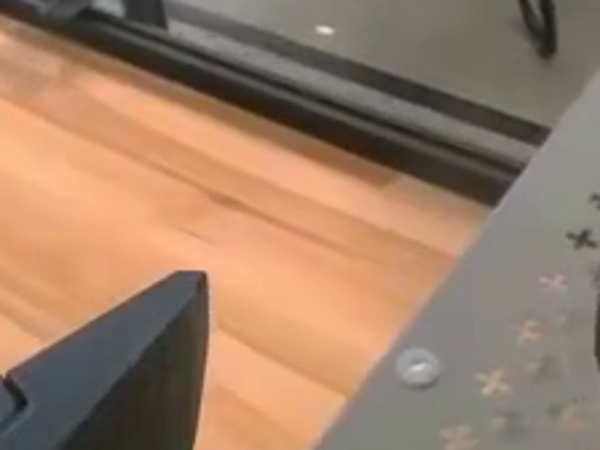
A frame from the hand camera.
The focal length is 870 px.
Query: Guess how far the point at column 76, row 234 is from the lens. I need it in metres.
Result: Around 0.449 metres.
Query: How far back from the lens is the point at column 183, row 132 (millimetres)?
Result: Around 501 millimetres.
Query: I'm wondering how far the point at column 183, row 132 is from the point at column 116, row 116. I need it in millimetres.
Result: Around 47 millimetres.
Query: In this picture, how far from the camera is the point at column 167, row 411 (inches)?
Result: Around 3.6 inches.
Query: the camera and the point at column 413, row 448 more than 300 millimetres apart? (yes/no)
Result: No.
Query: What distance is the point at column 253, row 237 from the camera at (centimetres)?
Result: Around 43.9 centimetres.
